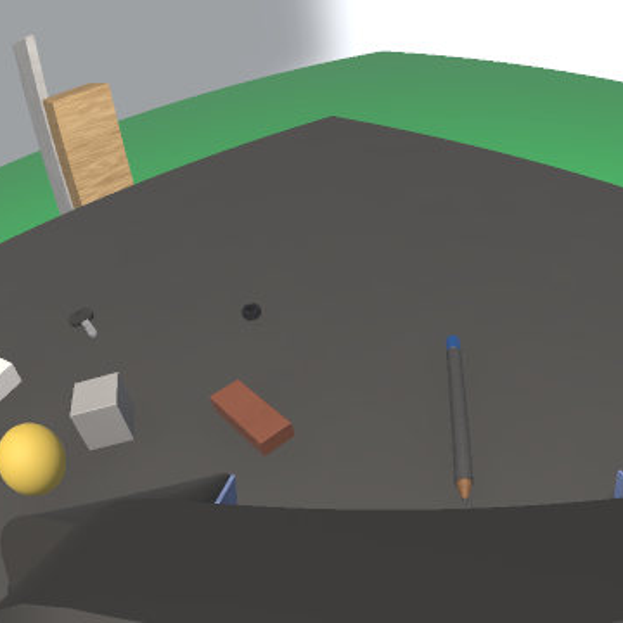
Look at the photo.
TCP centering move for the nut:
Left: 4.0 inches / up: 0.5 inches
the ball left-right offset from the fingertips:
Left: 7.8 inches
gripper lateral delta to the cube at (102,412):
Left: 6.7 inches
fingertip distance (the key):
15.2 inches
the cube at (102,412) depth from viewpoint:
11.4 inches
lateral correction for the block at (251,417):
Left
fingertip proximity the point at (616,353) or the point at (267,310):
The point at (616,353)
